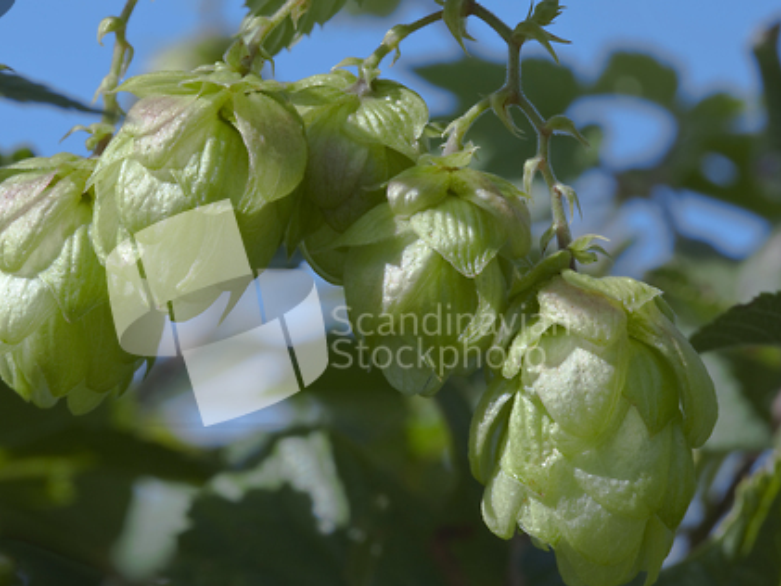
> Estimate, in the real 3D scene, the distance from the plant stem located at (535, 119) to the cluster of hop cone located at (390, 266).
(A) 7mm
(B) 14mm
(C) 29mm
C
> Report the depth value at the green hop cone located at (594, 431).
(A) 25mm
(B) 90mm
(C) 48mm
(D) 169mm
D
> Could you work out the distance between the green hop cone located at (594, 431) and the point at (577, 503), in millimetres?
9mm.
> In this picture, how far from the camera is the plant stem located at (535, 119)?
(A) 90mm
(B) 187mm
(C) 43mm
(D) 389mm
B
